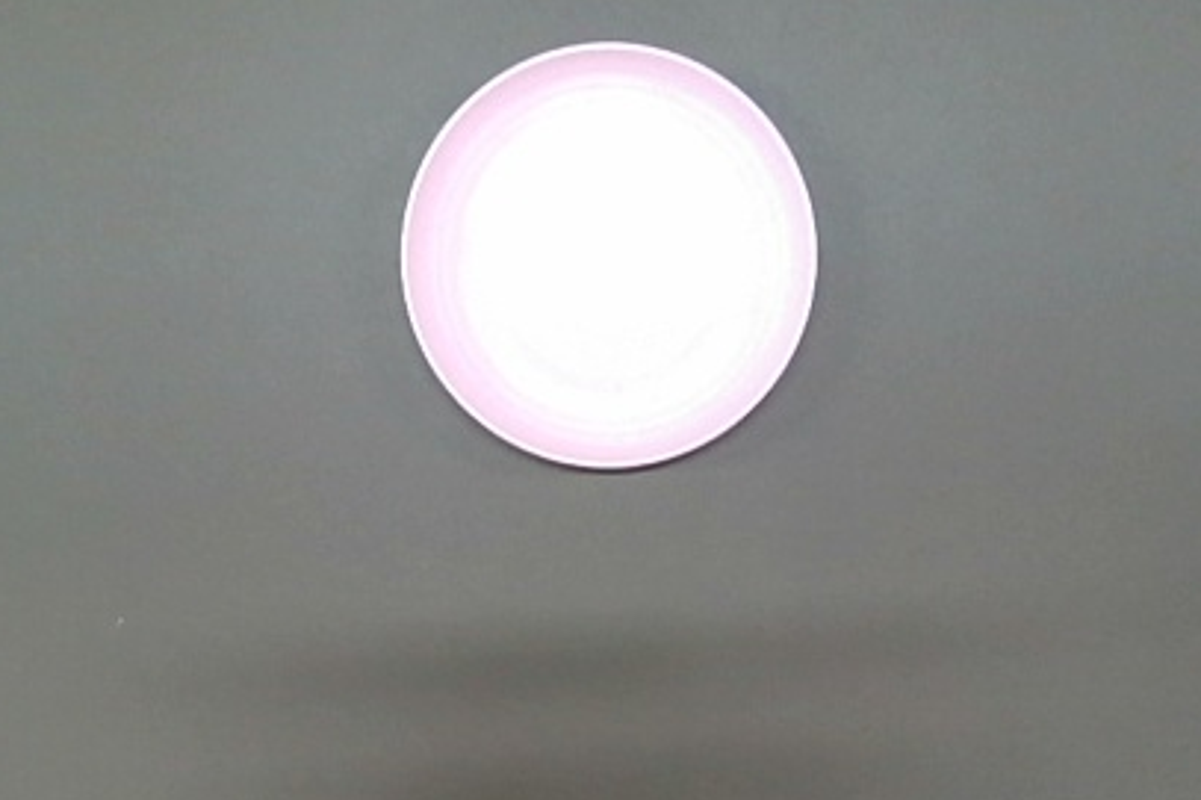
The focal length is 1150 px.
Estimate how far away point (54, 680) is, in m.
0.602
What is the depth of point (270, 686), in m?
0.600
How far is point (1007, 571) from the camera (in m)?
0.585
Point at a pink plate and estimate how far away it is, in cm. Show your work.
Position in the image: (612, 237)
Opposite edges: (461, 107), (758, 404)
Apparent span = √((758 - 461)² + (404 - 107)²) = 420 px
Actual span ≈ 19.7 cm
Depth = focal length × actual span / apparent span = 1150 × 19.7 / 420 = 53.9 cm
